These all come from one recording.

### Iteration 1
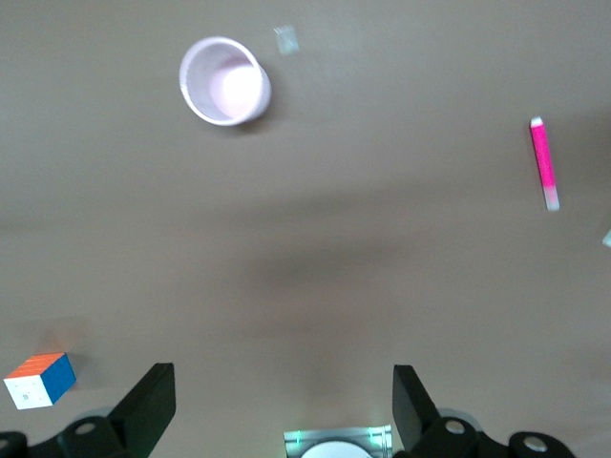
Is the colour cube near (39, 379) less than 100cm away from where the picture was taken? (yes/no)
Yes.
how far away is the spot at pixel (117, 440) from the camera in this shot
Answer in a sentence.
The image puts the spot at pixel (117, 440) at a depth of 9.9cm.
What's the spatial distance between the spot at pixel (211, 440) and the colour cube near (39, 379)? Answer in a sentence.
A string stretched from the spot at pixel (211, 440) to the colour cube near (39, 379) would measure 30.8cm.
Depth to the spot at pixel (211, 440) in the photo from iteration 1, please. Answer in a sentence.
The camera depth at the spot at pixel (211, 440) in the photo from iteration 1 is 68.0cm.

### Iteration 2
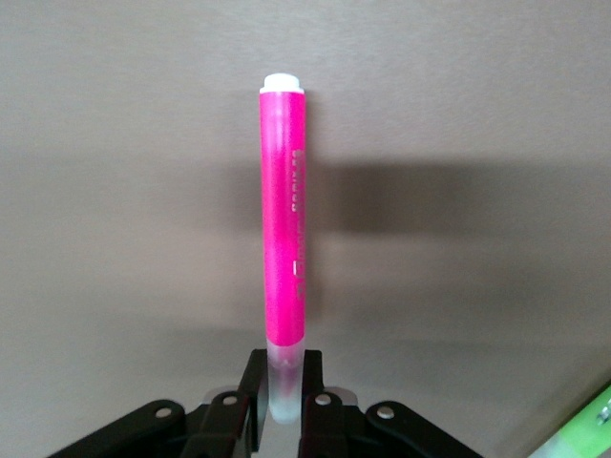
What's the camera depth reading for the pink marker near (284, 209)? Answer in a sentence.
The pink marker near (284, 209) lies at roughly 12.5cm from the camera.
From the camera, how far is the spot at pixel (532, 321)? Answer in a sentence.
The camera is separated from the spot at pixel (532, 321) by 15.8cm.
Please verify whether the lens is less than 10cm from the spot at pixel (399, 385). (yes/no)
No.
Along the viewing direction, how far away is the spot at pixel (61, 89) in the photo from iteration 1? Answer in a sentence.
The estimated depth of the spot at pixel (61, 89) in the photo from iteration 1 from the camera is 50.2cm.

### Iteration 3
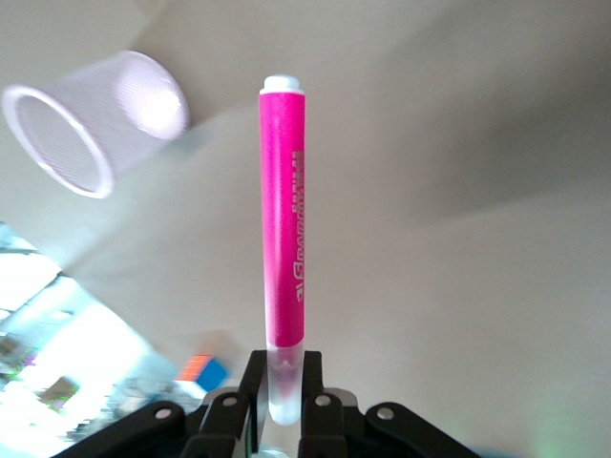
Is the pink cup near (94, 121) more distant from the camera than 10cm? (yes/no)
Yes.
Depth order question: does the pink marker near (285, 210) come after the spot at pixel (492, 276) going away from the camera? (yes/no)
No.
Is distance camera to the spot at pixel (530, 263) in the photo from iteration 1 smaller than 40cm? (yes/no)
No.
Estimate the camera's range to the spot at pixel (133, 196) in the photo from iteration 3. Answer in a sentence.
In camera coordinates, the spot at pixel (133, 196) in the photo from iteration 3 has a depth of 45.4cm.
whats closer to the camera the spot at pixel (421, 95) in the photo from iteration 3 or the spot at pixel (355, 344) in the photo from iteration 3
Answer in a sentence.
Depth-wise, of the spot at pixel (421, 95) in the photo from iteration 3 and the spot at pixel (355, 344) in the photo from iteration 3, the nearer is the spot at pixel (421, 95) in the photo from iteration 3.
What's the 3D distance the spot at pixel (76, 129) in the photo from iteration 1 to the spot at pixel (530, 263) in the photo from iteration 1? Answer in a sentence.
The Euclidean distance from the spot at pixel (76, 129) in the photo from iteration 1 to the spot at pixel (530, 263) in the photo from iteration 1 measures 69.3cm.
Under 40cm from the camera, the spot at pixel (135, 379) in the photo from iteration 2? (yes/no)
Yes.
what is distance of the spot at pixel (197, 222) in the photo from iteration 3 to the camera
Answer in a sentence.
The spot at pixel (197, 222) in the photo from iteration 3 is at a depth of 43.3cm.
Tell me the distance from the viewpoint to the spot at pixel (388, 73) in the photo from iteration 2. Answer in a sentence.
From where the picture was taken, the spot at pixel (388, 73) in the photo from iteration 2 is about 13.5cm away.
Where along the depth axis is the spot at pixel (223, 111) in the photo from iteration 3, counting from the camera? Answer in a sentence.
Looking through the camera, the spot at pixel (223, 111) in the photo from iteration 3 is about 30.8cm away.
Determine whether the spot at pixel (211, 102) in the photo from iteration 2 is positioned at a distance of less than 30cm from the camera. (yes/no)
Yes.
